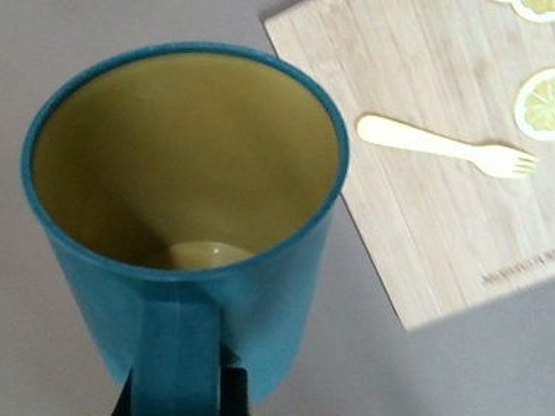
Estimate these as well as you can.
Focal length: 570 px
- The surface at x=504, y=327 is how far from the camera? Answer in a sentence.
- It's roughly 23.6 in from the lens.
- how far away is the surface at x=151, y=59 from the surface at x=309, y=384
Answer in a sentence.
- The distance is about 20.5 in.
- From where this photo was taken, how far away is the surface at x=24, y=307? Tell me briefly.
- Maybe 22.1 in.
